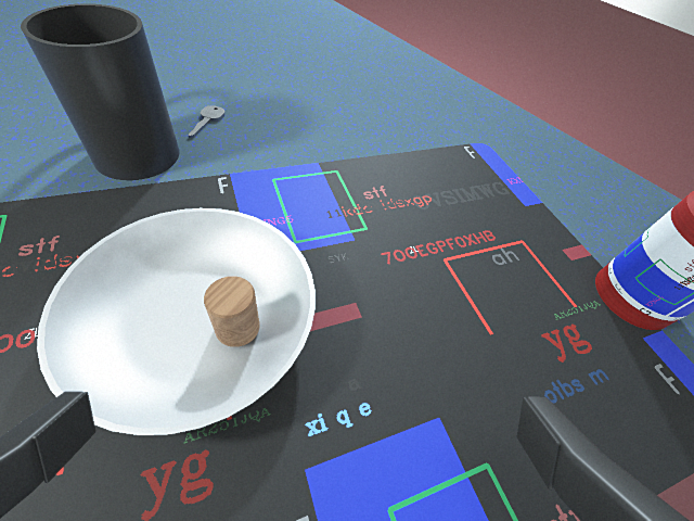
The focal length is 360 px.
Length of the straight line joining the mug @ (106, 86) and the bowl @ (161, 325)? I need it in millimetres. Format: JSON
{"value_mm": 162}
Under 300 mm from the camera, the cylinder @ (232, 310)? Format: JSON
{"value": true}
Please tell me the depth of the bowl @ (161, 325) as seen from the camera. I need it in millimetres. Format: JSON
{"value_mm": 217}
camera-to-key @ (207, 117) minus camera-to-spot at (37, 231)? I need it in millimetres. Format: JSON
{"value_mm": 103}
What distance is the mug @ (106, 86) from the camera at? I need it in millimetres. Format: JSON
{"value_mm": 236}
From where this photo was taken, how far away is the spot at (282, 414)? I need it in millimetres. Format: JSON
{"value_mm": 198}
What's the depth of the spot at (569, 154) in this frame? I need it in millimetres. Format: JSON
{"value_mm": 401}
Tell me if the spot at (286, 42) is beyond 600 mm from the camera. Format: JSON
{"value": false}
